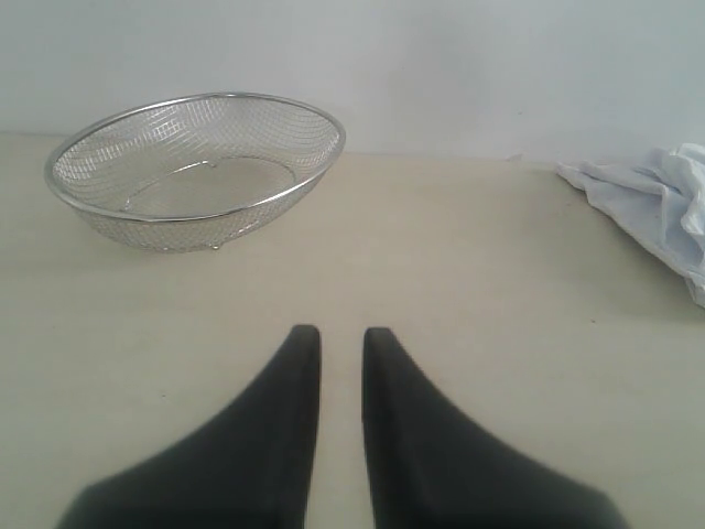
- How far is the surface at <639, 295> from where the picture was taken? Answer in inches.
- I'd say 19.6 in.
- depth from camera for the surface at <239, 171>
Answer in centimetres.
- The camera is 61.6 cm from the surface at <239, 171>.
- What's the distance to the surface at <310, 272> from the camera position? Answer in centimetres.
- Its depth is about 47.4 cm.
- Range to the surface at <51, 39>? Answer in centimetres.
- Estimated at 58.9 cm.
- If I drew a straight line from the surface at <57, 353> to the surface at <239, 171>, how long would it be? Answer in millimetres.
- ~299 mm
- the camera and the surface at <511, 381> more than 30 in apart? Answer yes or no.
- No
